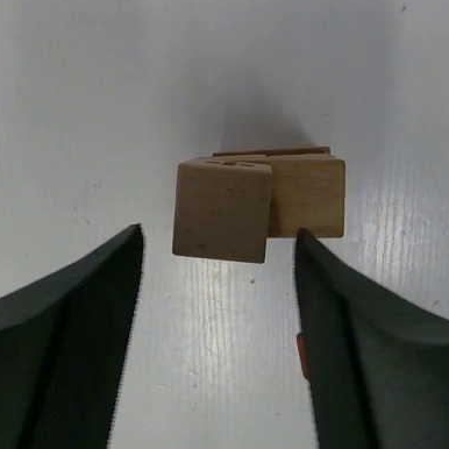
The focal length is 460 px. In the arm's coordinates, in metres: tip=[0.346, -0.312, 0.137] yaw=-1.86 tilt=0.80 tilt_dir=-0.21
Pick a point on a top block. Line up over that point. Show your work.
Top block: at (223, 207)
Spot straight below the gripper: (216, 236)
Offset right in the picture ≈ 0.003 m
Offset up in the picture ≈ 0.010 m
Picture right, in the arm's axes = (cos(yaw), sin(yaw)) = (cos(-1.86), sin(-1.86)) = (-0.285, -0.958)
Picture up, in the arm's axes = (-sin(yaw), cos(yaw)) = (0.958, -0.285)
Move = offset right × picture right + offset up × picture up = 0.003 × (-0.285, -0.958) + 0.010 × (0.958, -0.285) = (0.009, -0.006) m
Target = tip + move = (0.346, -0.312) + (0.009, -0.006) = (0.355, -0.318) m
Length of the move = √(0.009² + (-0.006)²) = 0.011 m
Lined up to begin with (within 0.02 m)? 0.011 < 0.02, so yes
